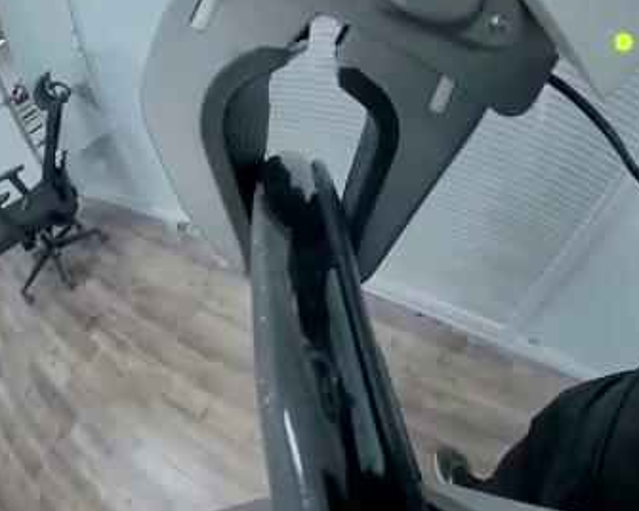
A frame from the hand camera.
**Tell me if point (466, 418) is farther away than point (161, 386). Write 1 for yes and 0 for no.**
0

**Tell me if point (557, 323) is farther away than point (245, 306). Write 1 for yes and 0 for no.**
0

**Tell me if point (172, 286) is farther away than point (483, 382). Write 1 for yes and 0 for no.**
1

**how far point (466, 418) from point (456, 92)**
113.9 centimetres

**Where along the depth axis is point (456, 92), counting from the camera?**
8.5 centimetres

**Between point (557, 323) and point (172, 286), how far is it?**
182.3 centimetres

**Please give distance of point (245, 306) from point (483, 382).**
112.4 centimetres

